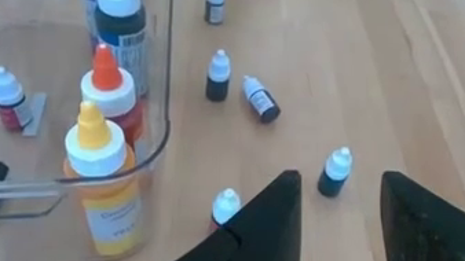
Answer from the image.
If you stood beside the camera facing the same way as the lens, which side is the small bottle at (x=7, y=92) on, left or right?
left
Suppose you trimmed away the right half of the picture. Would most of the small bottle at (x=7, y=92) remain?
yes
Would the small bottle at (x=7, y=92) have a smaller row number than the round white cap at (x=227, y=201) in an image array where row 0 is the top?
yes
